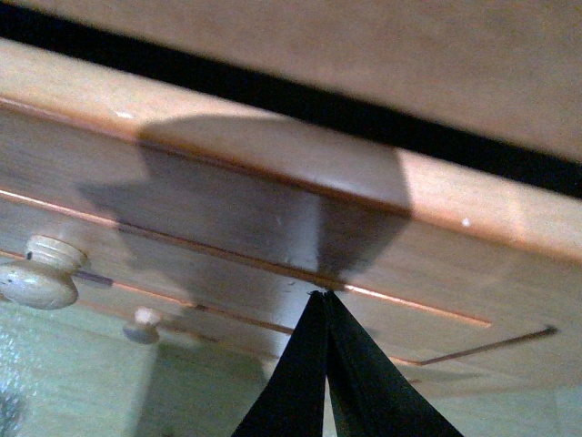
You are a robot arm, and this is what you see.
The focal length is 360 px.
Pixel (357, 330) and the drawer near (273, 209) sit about 34 mm from each other.
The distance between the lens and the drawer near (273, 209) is 67 mm.
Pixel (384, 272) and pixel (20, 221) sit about 100 mm from each other.
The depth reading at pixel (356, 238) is 70 mm.
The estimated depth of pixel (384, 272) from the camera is 80 mm.
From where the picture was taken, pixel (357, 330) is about 80 mm away.
